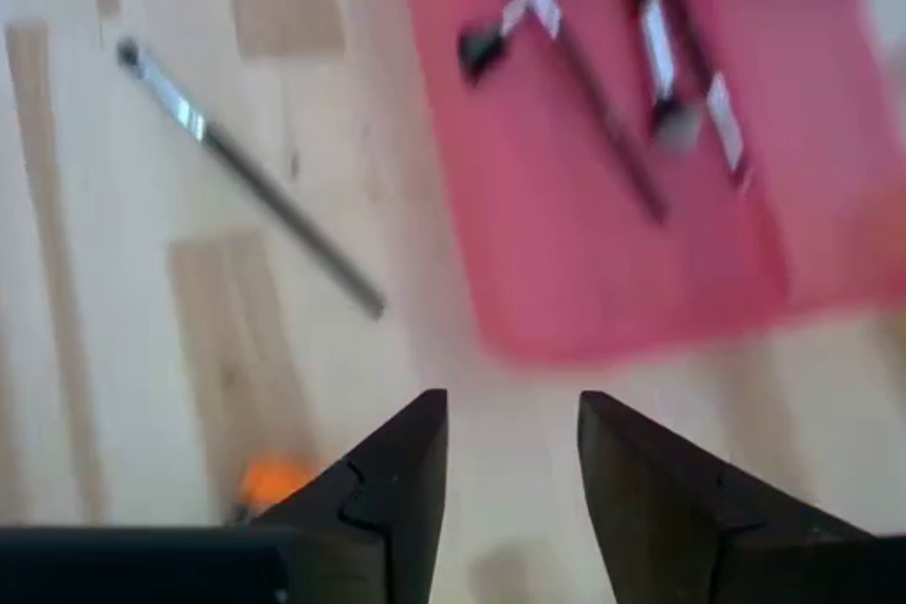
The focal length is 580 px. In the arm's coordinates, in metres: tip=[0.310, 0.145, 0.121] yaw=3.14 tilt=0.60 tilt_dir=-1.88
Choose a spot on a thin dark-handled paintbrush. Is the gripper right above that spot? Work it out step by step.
Thin dark-handled paintbrush: pixel (249, 172)
Where the gripper would land: (422, 425)
Gap right in the picture ≈ -0.075 m
Gap up in the picture ≈ 0.103 m
Picture right, in the arm's axes = (cos(yaw), sin(yaw)) = (cos(3.14), sin(3.14)) = (-1.000, 0.002)
Picture up, in the arm's axes = (-sin(yaw), cos(yaw)) = (-0.002, -1.000)
Move = gap right · picture right + gap up · picture up = -0.075 · (-1.000, 0.002) + 0.103 · (-0.002, -1.000) = (0.075, -0.103) m
New position = tip + move = (0.310, 0.145) + (0.075, -0.103) = (0.385, 0.042) m
Length of the move = √(0.075² + (-0.103)²) = 0.127 m
Lined up (within 0.02 m)? 0.127 ≥ 0.02, so no
